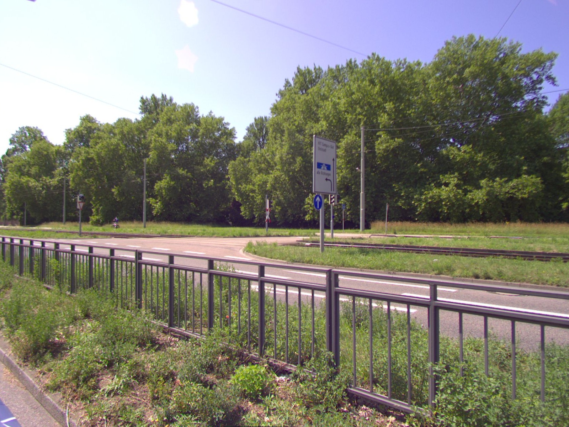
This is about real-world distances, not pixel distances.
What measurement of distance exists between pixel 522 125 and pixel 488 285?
138 feet

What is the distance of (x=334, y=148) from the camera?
14.2m

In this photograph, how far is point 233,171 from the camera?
52789 millimetres

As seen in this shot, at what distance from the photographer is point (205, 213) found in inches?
2397

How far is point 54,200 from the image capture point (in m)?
75.4

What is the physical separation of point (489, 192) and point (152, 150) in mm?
52417

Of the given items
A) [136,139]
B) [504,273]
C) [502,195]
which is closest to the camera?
[504,273]

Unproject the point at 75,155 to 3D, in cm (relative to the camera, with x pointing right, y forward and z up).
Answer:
(-4030, 6576, 1088)

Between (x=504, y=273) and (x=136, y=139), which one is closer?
(x=504, y=273)

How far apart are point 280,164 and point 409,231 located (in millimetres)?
20782

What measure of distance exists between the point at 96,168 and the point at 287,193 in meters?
37.5

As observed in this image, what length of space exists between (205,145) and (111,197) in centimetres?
1981

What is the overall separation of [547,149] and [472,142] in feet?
24.2

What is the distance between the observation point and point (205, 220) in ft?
233

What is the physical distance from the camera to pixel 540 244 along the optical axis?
1742 centimetres

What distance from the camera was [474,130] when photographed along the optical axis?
136 ft

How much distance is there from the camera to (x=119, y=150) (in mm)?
65109

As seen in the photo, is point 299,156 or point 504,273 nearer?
point 504,273

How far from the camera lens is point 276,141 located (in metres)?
61.1

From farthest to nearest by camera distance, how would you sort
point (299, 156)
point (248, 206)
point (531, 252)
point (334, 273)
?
point (248, 206) > point (299, 156) > point (531, 252) > point (334, 273)

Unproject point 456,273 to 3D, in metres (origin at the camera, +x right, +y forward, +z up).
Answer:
(4.60, 9.87, -1.56)

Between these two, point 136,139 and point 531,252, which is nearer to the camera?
point 531,252

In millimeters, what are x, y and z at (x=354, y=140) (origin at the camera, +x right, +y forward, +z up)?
(7991, 41378, 8163)
